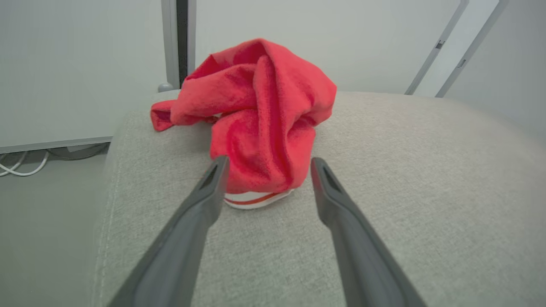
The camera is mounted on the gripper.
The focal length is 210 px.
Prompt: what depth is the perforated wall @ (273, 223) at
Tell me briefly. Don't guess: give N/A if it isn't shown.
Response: N/A

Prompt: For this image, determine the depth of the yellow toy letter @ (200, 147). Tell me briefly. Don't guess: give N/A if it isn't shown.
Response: N/A

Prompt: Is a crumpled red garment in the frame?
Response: yes

